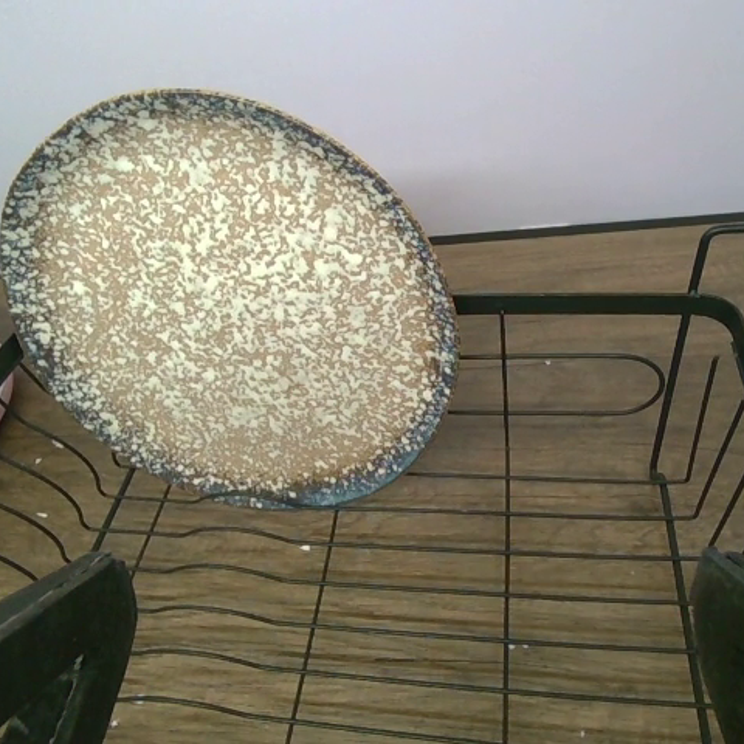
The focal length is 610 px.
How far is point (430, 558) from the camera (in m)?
0.403
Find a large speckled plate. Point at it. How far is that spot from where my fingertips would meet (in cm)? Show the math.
Where the fingertips would meet: pixel (412, 590), depth ≈ 9.5 cm
Large speckled plate: pixel (230, 303), depth ≈ 35.2 cm
Ahead = object depth - fingertip depth = 35.2 - 9.5 = 25.7 cm
Right of the fingertips ≈ -10.2 cm
Down from the fingertips ≈ -7.5 cm
Distance = sqrt(ahead^2 + right^2 + down^2) = sqrt(25.7^2 + (-10.2)^2 + (-7.5)^2) = 28.6 cm
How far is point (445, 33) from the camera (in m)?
0.492
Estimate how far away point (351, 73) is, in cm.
52.3
